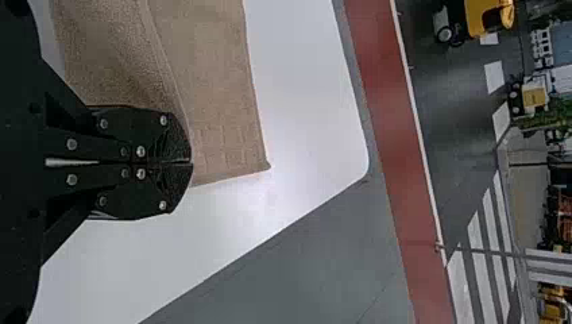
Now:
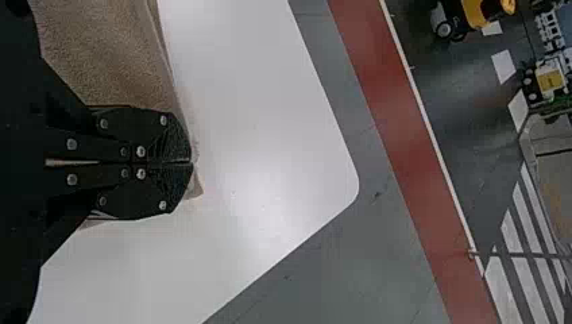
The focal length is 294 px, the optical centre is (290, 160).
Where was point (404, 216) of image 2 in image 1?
[384, 205]
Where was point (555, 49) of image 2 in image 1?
[543, 67]
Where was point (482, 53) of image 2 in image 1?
[476, 61]
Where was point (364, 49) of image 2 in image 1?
[369, 44]
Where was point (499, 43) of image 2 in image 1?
[494, 54]
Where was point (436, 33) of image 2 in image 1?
[437, 36]
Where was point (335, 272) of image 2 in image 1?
[318, 245]
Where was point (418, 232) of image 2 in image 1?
[395, 221]
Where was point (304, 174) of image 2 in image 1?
[333, 150]
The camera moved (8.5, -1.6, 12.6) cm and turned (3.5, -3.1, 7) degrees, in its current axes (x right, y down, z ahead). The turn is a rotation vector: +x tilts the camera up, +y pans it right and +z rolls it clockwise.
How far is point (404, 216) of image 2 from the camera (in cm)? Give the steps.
Same point in image 1: (384, 205)
Lens distortion: small
Corrected for the turn = (384, 205) rotated by (-3.5, 3.1, -7) degrees = (409, 211)
Disparity in x = 409 − 404 = 5 px, too small to triangulate
Estimated depth ≈ 207.9 cm
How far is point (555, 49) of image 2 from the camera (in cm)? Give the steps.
Same point in image 1: (543, 67)
Lens distortion: small
Corrected for the turn = (543, 67) rotated by (-3.5, 3.1, -7) degrees = (553, 51)
Disparity in x = 553 − 555 = -2 px, too small to triangulate
Estimated depth ≈ 1079.8 cm
